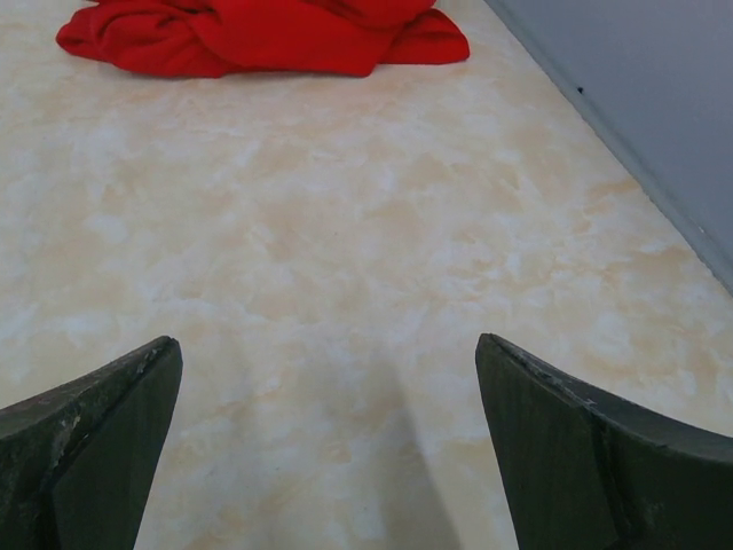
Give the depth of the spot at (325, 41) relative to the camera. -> 0.313 m.
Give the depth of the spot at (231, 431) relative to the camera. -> 0.197 m.
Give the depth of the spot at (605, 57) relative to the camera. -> 0.365 m.
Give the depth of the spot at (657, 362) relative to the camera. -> 0.230 m.
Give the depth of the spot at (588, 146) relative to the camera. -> 0.312 m.
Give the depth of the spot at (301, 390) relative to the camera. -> 0.209 m.
